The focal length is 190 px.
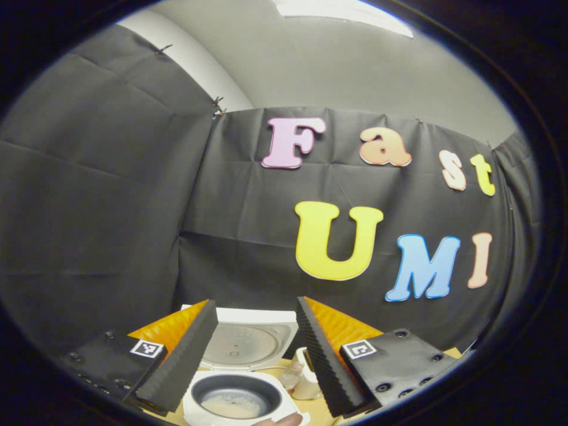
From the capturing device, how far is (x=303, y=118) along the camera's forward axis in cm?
95.3

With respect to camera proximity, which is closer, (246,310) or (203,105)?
(246,310)

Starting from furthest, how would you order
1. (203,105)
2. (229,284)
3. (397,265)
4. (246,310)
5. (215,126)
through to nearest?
(215,126) → (203,105) → (229,284) → (397,265) → (246,310)

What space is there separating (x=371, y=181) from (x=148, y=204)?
97.4 centimetres

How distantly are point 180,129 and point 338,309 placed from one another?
1.198 meters

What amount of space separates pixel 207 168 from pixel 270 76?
2.033m

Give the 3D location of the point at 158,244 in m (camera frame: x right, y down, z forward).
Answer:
(-0.558, 0.159, 0.699)

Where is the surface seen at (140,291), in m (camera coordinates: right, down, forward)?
(-0.599, 0.385, 0.567)

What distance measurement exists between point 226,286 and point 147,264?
0.373 metres

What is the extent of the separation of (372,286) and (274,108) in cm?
120.6

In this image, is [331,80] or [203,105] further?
[331,80]

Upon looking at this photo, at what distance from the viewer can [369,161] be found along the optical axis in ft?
2.625

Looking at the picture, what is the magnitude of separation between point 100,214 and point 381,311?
115.6 centimetres

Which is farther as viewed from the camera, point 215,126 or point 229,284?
point 215,126

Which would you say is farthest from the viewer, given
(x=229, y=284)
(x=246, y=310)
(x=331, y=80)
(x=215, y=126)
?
(x=331, y=80)

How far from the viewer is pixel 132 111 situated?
1.534 feet

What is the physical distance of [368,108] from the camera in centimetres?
218.3

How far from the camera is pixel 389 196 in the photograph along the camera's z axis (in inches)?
28.94

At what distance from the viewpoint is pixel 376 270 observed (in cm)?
66.4

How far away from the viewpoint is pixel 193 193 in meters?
0.906

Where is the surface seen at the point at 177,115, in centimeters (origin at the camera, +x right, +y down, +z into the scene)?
(-51.8, -56.9, 72.3)

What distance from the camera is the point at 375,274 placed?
0.661 meters

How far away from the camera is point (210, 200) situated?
0.878 metres
